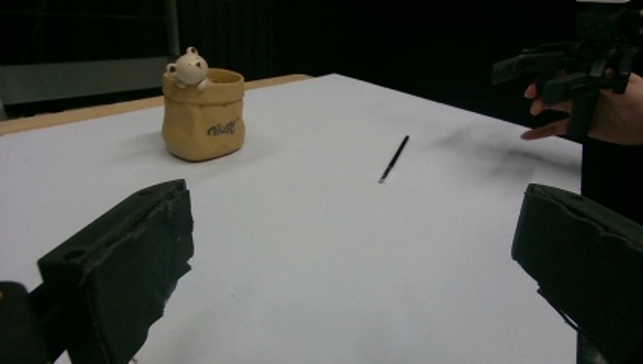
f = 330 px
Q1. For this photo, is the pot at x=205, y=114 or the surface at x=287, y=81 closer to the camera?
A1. The pot at x=205, y=114

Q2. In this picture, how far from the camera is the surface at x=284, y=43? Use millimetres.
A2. 1554 mm

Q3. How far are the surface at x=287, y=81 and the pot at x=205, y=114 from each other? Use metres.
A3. 0.454 m

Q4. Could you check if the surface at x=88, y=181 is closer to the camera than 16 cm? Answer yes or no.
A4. No

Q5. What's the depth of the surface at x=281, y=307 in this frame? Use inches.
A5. 7.8 in

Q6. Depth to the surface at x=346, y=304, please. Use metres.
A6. 0.205 m

